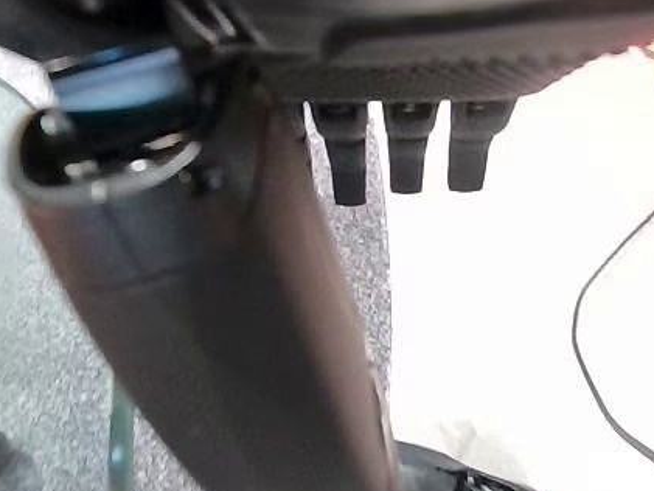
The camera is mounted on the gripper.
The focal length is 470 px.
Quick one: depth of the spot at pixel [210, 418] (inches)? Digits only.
2.6
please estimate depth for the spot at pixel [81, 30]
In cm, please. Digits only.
5.1
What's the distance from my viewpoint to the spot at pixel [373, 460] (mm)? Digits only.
87
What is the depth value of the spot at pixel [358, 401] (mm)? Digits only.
80
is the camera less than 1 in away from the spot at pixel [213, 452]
No
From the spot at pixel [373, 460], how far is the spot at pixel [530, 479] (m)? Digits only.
0.480
